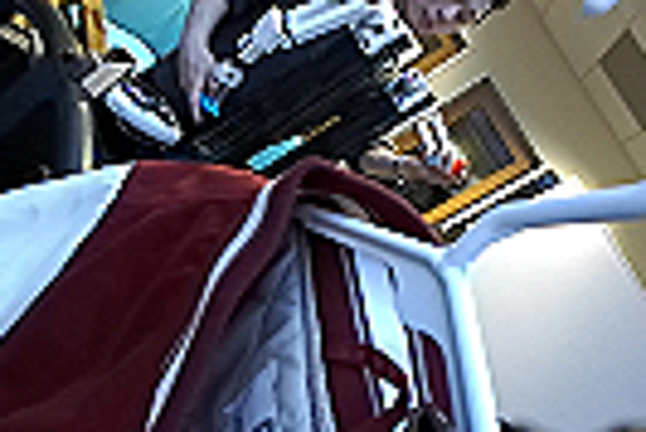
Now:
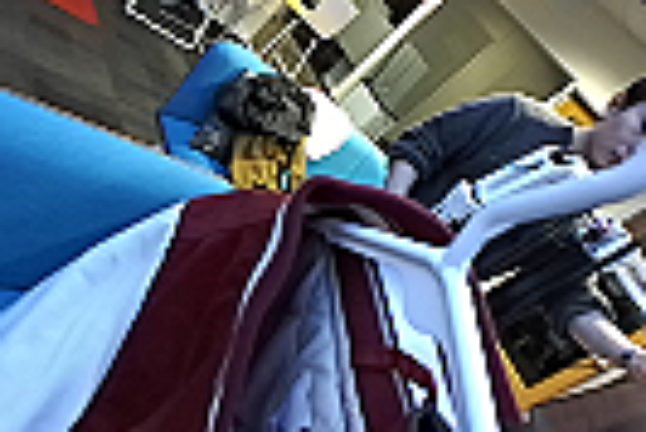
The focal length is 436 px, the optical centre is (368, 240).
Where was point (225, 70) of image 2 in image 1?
out of view
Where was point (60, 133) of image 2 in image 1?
out of view
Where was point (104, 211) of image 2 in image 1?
out of view
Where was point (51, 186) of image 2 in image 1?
out of view
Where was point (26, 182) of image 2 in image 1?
out of view
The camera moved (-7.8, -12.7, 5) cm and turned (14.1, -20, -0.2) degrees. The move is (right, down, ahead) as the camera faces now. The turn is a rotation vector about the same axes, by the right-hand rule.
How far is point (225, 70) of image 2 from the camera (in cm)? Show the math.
Same point in image 1: out of view, so can't triangulate
Estimated depth ≈ 155.5 cm
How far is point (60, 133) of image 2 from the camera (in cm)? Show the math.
Same point in image 1: out of view, so can't triangulate
Estimated depth ≈ 68.3 cm
